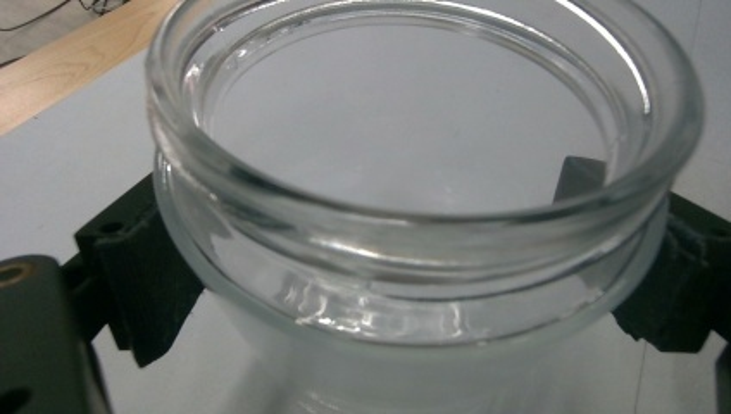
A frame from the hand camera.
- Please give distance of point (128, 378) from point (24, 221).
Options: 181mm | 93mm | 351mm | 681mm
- 93mm
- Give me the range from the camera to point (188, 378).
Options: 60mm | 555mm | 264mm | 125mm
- 125mm
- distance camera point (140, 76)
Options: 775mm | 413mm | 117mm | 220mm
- 220mm
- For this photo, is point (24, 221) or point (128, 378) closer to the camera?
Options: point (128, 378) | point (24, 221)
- point (128, 378)
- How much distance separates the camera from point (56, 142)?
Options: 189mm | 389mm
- 189mm
